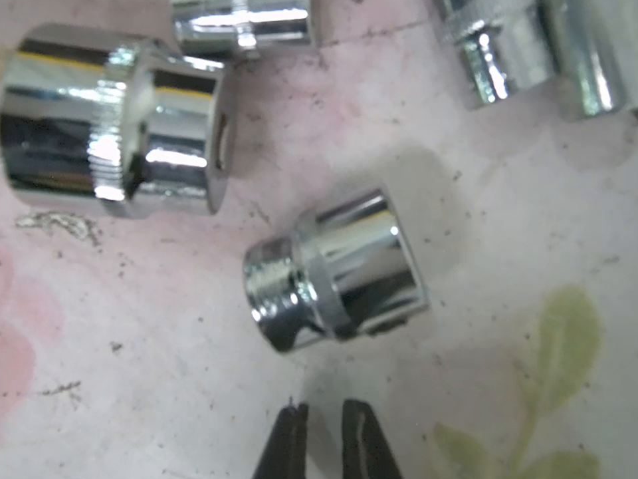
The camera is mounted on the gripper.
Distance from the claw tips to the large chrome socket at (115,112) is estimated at 7.2 centimeters.
